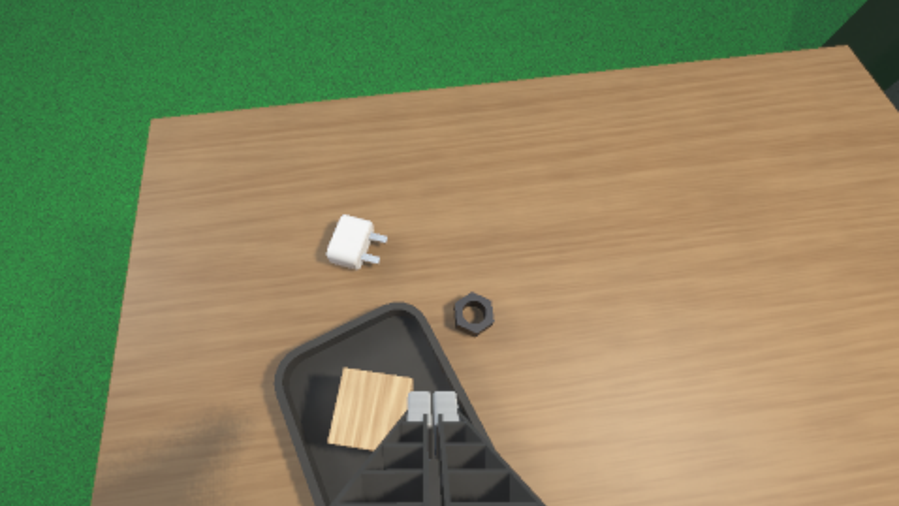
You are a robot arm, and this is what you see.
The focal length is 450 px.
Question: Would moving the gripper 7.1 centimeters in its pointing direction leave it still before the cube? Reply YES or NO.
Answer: YES

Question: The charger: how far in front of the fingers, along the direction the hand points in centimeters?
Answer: 23.5 centimeters

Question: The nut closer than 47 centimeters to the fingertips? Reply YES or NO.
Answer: YES

